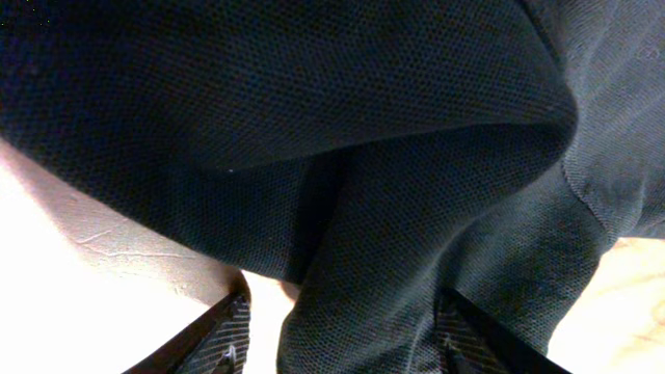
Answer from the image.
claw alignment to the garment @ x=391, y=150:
1 cm to the right, then 5 cm up
